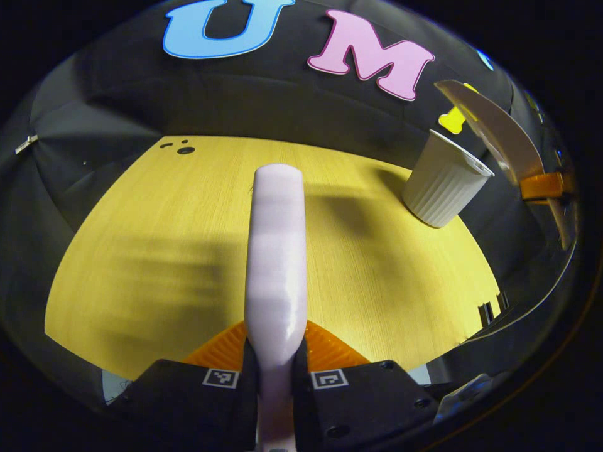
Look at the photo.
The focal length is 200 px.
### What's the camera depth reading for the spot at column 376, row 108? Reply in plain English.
The spot at column 376, row 108 sits about 50.4 cm away.

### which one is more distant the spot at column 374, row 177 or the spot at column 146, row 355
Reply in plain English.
The spot at column 374, row 177, it's more distant.

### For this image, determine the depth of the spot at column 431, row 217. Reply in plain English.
47.8 cm or so.

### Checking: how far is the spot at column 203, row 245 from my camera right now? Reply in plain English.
Maybe 28.5 cm.

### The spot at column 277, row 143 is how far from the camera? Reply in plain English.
It's roughly 61.1 cm from the lens.

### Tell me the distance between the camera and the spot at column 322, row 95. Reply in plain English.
Maybe 46.3 cm.

